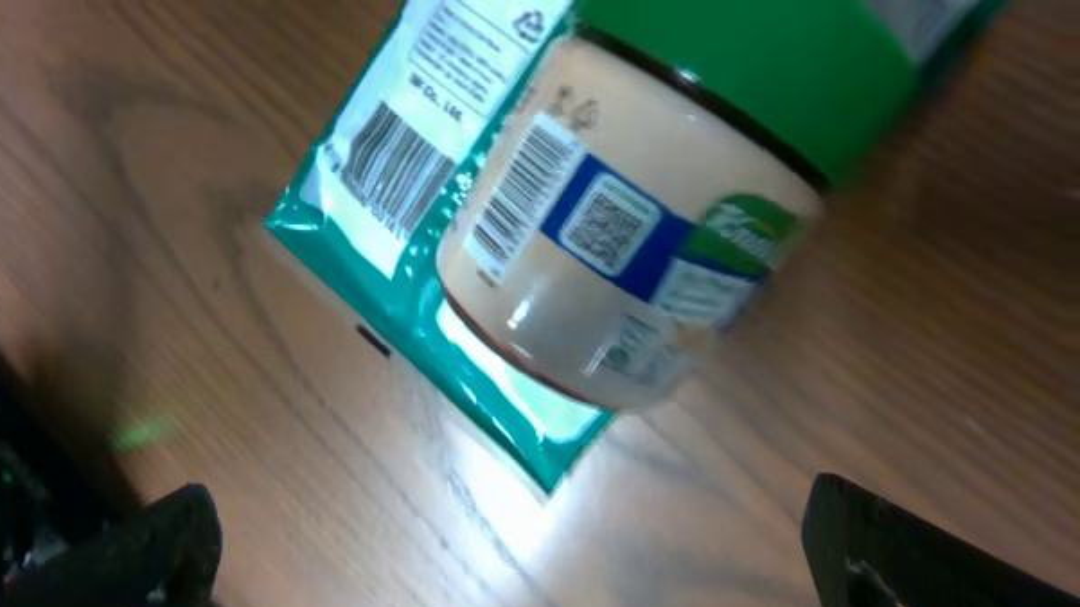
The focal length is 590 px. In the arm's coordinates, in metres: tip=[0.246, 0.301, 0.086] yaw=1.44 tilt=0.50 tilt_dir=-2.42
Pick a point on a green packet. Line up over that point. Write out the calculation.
Green packet: at (407, 216)
Spot straight below the gripper: (611, 408)
Error right in the picture: about -0.065 m
Error up in the picture: about 0.058 m
Picture right, in the arm's axes = (cos(yaw), sin(yaw)) = (cos(1.44), sin(1.44)) = (0.130, 0.991)
Picture up, in the arm's axes = (-sin(yaw), cos(yaw)) = (-0.991, 0.130)
Move = error right * picture right + error up * picture up = -0.065 * (0.130, 0.991) + 0.058 * (-0.991, 0.130) = (-0.066, -0.057) m
New position = tip + move = (0.246, 0.301) + (-0.066, -0.057) = (0.180, 0.244) m
Length of the move = sqrt((-0.066)^2 + (-0.057)^2) = 0.087 m
Already lined up (within 0.02 m)? 0.087 >= 0.02, so no
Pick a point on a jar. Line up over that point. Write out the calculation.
Jar: at (649, 236)
Spot straight below the gripper: (611, 408)
Error right in the picture: about 0.019 m
Error up in the picture: about 0.049 m
Picture right, in the arm's axes = (cos(yaw), sin(yaw)) = (cos(1.44), sin(1.44)) = (0.130, 0.991)
Picture up, in the arm's axes = (-sin(yaw), cos(yaw)) = (-0.991, 0.130)
Move = error right * picture right + error up * picture up = 0.019 * (0.130, 0.991) + 0.049 * (-0.991, 0.130) = (-0.046, 0.025) m
New position = tip + move = (0.246, 0.301) + (-0.046, 0.025) = (0.200, 0.326) m
Length of the move = sqrt((-0.046)^2 + 0.025^2) = 0.052 m
Already lined up (within 0.02 m)? 0.052 >= 0.02, so no
